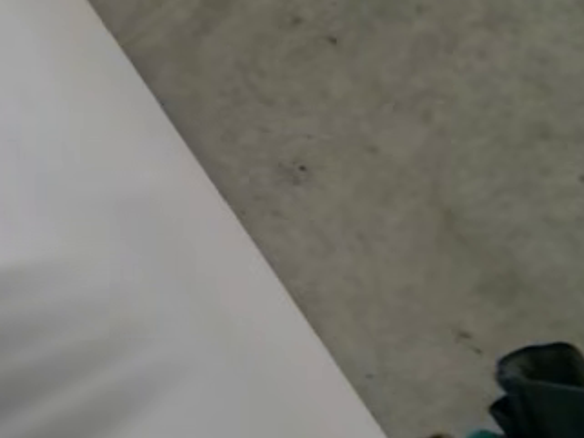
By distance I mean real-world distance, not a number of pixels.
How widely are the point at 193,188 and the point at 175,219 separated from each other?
0.10m

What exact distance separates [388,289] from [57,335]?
38.2 cm

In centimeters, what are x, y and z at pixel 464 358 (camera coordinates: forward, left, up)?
(63.6, -14.6, -11.9)

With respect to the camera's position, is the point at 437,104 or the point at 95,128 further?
the point at 437,104

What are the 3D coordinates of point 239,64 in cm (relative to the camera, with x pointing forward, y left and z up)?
(67.1, 5.0, 14.6)

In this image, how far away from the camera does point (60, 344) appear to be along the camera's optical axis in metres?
0.32

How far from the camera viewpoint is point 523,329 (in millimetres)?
624

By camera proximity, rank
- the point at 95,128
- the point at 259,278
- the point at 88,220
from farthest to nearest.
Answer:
the point at 259,278
the point at 95,128
the point at 88,220

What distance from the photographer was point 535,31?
1.993ft

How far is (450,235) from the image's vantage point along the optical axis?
0.63 metres

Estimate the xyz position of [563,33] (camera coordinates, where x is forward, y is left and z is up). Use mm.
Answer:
(603, -220, 152)

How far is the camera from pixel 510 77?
61.4cm

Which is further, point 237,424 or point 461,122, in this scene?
point 461,122

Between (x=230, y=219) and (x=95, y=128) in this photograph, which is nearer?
(x=95, y=128)

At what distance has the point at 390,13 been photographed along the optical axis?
635mm

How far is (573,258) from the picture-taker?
611 mm

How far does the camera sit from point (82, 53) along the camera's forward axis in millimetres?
583

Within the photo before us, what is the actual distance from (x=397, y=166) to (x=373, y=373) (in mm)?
186

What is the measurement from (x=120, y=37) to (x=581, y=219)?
1.487ft

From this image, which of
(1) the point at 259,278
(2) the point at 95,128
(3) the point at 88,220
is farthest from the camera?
(1) the point at 259,278

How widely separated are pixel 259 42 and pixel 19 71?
10.59 inches

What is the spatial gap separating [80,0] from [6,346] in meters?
0.48

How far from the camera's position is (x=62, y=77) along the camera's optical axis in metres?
0.51
